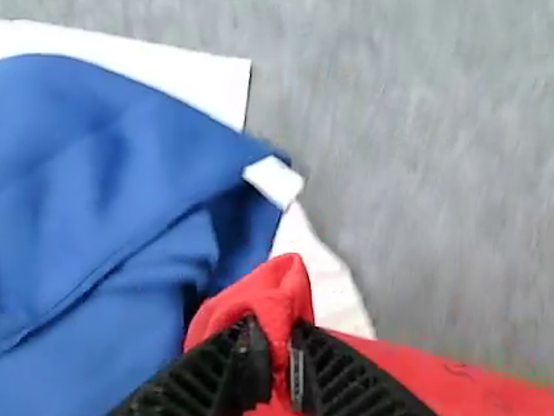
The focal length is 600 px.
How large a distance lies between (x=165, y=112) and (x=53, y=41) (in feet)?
0.307

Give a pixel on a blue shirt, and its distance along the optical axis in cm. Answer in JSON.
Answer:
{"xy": [51, 270], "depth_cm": 18.8}

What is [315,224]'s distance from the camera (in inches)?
10.10

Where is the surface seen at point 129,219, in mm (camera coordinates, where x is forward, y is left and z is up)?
(197, 48, -4)

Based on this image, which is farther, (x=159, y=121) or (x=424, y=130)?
(x=424, y=130)

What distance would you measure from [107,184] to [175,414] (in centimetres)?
12.0

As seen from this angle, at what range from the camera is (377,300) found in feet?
0.808

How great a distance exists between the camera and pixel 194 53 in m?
0.280

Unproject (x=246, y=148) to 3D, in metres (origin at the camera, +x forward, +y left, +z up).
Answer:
(0.223, 0.011, 0.022)

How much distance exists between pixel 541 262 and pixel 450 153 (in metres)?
0.063

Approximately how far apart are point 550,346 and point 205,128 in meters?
0.167

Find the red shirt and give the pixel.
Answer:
(486, 411)

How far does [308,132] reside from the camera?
0.271 meters

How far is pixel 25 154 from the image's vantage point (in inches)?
7.93

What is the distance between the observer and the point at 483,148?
27.4cm

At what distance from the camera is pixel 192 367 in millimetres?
113

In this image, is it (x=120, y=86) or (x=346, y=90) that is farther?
(x=346, y=90)

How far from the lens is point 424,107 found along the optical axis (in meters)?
0.279
